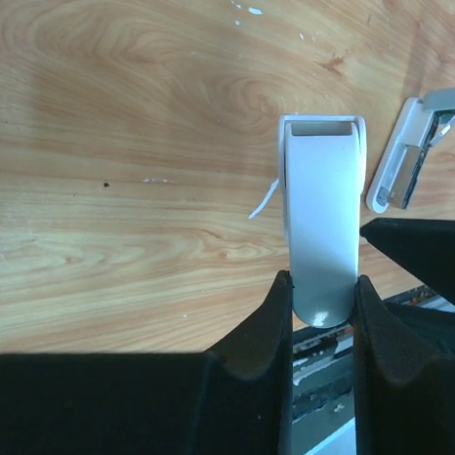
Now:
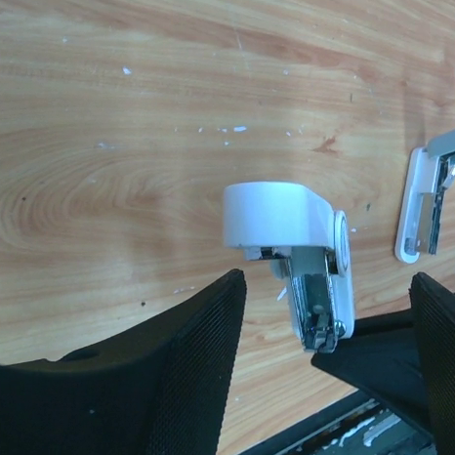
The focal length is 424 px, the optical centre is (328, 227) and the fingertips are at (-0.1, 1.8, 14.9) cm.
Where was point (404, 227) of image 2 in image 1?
[382, 175]
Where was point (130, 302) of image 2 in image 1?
[91, 179]
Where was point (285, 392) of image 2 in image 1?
[234, 318]
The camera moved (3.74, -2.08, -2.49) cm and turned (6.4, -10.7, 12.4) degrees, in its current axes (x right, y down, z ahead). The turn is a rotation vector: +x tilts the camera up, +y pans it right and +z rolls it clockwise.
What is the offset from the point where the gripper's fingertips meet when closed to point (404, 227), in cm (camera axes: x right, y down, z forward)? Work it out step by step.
In image 1: (382, 175)
Lens distortion: small
Corrected for the turn = (382, 175) rotated by (-6.4, 10.7, -12.4) degrees = (456, 202)
Parallax in x = 456 − 404 = 52 px
Pixels from centre = 456 − 328 = 128 px
Depth = (focal length × move right − pixels from centre × move ahead) / parallax = (424 × 3.74 − 128 × (-2.49)) / 52 = (1585.76 − (-318.72)) / 52 = 1904.48 / 52 = 36.6 cm
Right of the camera = (x − centre x) × depth / focal length = (404 − 328) × 36.6 / 424 = 6.6 cm
Down from the camera = (y − centre y) × depth / focal length = (227 − 227) × 36.6 / 424 = 0.0 cm
From the fingertips = (right, down, depth) − fingertips = (6.6, 0.0, 36.6) − (-0.1, 1.8, 14.9) = (6.7, -1.8, 21.7) cm
If I closed now, would that point be between the fingertips? no
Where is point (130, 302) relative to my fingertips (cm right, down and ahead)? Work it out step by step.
In image 1: (91, 179)
Lens distortion: small
Corrected for the turn = (91, 179) rotated by (-6.4, 10.7, -12.4) degrees = (186, 268)
Parallax in x = 186 − 130 = 56 px
Pixels from centre = 186 − 328 = -142 px
Depth = (focal length × move right − pixels from centre × move ahead) / parallax = (424 × 3.74 − (-142) × (-2.49)) / 56 = (1585.76 − 353.58) / 56 = 1232.18 / 56 = 22.0 cm
Right of the camera = (x − centre x) × depth / focal length = (130 − 328) × 22.0 / 424 = -10.3 cm
Down from the camera = (y − centre y) × depth / focal length = (302 − 227) × 22.0 / 424 = 3.9 cm
From the fingertips = (right, down, depth) − fingertips = (-10.3, 3.9, 22.0) − (-0.1, 1.8, 14.9) = (-10.2, 2.1, 7.1) cm
If I closed now, would that point be between the fingertips? no
